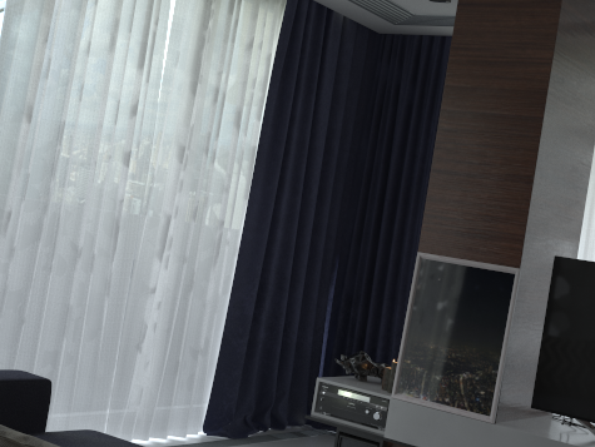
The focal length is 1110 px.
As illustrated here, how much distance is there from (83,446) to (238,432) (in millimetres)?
2523

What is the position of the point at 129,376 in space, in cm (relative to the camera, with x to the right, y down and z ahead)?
(-84, 77, 552)

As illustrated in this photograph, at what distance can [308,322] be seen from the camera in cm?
693

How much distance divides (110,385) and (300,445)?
147 centimetres

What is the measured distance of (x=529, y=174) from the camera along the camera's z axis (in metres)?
5.17

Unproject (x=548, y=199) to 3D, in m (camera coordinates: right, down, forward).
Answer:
(1.16, -0.11, 5.35)

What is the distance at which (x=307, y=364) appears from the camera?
274 inches

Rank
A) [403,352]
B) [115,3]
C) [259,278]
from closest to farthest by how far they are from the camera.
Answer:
[115,3] → [403,352] → [259,278]

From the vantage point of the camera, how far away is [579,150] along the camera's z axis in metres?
5.64

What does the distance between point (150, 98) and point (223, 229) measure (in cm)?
102

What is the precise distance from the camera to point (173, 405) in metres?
5.88

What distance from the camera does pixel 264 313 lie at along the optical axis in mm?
6503

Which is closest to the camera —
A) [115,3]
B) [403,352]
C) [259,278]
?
[115,3]

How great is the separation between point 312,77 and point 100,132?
189cm

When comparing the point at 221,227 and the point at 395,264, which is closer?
the point at 221,227

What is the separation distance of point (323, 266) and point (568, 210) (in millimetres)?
1889

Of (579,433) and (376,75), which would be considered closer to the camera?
(579,433)

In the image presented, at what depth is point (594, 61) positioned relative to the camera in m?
5.66

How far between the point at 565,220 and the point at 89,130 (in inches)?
92.9

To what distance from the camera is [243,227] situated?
20.4 ft

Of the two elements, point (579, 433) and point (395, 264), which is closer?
point (579, 433)

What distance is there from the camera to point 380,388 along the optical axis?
5.63 m

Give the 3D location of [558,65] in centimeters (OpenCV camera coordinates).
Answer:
(118, -73, 523)
